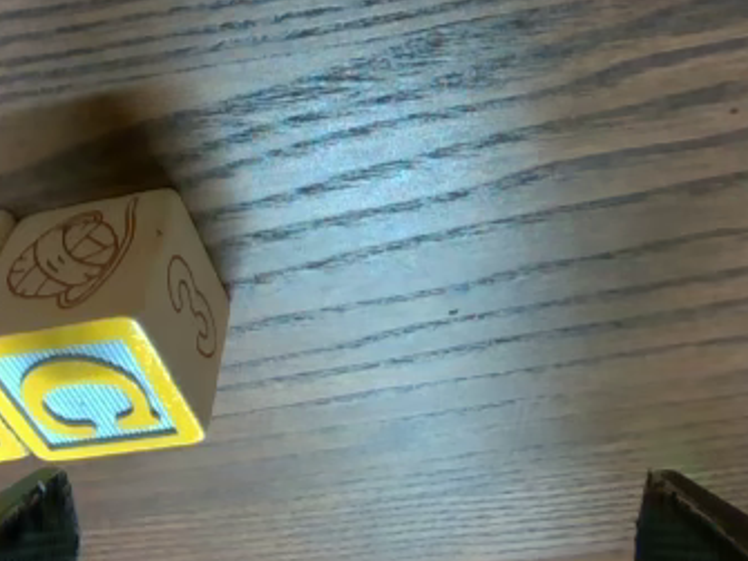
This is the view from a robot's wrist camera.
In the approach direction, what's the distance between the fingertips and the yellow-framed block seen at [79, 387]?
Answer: Around 17 millimeters forward.
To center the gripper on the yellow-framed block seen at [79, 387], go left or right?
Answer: Left.
